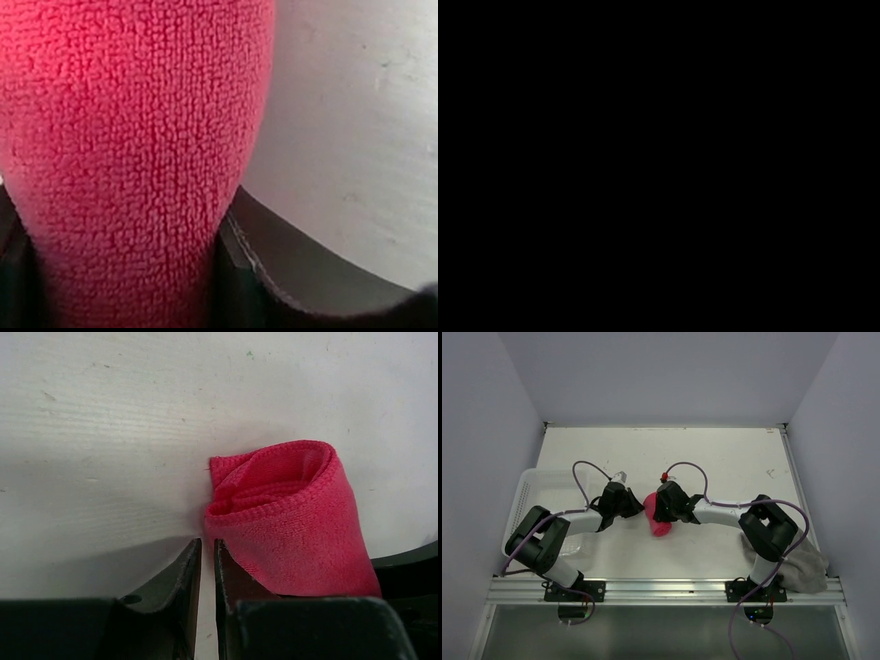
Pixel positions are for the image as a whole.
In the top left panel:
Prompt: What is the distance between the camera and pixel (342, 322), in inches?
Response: 1.8 in

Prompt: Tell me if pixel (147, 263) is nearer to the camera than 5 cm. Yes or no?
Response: no

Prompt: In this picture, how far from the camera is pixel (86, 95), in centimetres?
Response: 8.8 cm

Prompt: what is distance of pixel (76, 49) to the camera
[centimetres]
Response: 8.6 cm

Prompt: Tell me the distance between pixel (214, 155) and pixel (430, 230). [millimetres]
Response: 77 mm

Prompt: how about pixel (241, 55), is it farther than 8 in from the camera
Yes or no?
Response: no

